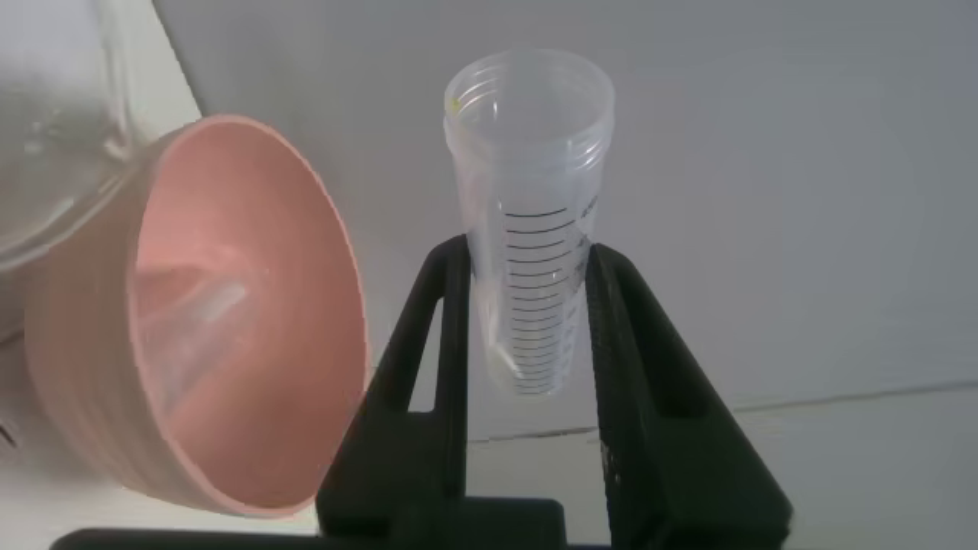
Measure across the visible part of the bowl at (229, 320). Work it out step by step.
Real span ≈ 14.5 cm
Edge pixels: (95, 465), (336, 213)
Apparent span = √((336 − 95)² + (465 − 213)²) = 349 px
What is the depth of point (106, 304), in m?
0.128
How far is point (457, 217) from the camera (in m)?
0.298
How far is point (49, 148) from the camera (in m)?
0.183
